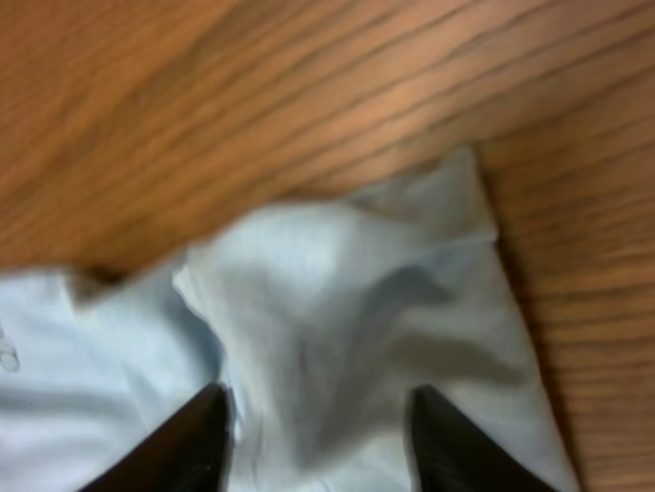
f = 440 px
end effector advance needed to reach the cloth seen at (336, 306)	7.0 cm
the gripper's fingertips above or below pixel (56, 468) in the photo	Above
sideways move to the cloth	Right 0.6 cm
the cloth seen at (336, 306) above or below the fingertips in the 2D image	Above
